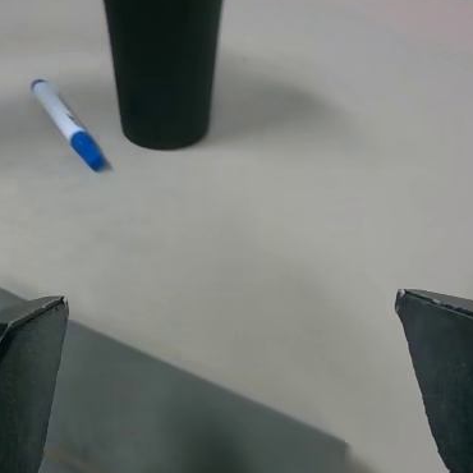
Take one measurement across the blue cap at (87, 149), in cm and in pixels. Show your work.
Actual size ≈ 2.6 cm
Edge pixels: (74, 134), (104, 167)
Size in the image = √((104 - 74)² + (167 - 134)²) = 45 px
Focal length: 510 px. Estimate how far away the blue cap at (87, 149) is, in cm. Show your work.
Depth = focal length · actual size / size in the image = 510 · 2.6 / 45 = 29.5 cm
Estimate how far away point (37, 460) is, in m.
0.087
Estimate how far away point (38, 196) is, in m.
0.277
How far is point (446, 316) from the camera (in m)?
0.086
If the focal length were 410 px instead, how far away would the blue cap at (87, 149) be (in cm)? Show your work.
Depth = focal length · actual size / size in the image = 410 · 2.6 / 45 = 23.7 cm
